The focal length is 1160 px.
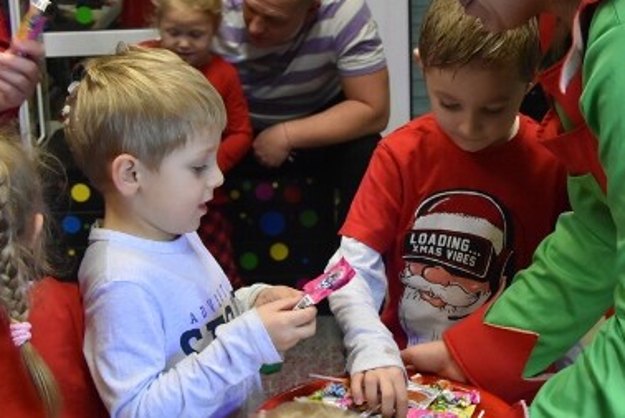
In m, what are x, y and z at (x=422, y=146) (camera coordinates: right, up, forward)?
(0.19, 0.11, 1.97)

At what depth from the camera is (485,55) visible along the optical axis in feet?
5.90

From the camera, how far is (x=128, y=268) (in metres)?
1.51

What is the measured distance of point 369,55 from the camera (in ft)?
10.1

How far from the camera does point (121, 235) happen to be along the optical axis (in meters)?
1.55

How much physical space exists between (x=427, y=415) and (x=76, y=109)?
25.2 inches

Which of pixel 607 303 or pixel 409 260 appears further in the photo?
pixel 409 260

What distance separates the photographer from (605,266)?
157cm

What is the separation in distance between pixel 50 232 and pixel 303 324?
54cm

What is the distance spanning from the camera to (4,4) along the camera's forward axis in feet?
10.8

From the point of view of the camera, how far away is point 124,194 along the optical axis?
1.56 m

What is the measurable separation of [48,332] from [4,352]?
0.23 feet

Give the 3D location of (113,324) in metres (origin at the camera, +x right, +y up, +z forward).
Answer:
(-0.25, -0.15, 1.48)

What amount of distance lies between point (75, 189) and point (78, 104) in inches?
70.0

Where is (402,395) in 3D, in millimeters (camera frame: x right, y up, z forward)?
(121, -250, 1561)

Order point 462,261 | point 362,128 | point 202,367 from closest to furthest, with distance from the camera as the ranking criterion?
point 202,367 < point 462,261 < point 362,128

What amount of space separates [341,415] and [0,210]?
57cm

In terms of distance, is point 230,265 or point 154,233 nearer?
point 154,233

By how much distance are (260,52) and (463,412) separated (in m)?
1.68

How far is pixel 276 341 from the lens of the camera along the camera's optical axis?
1500 mm

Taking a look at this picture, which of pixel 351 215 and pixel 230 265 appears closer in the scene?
pixel 351 215

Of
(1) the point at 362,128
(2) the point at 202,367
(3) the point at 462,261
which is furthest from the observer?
(1) the point at 362,128

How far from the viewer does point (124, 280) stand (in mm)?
1498
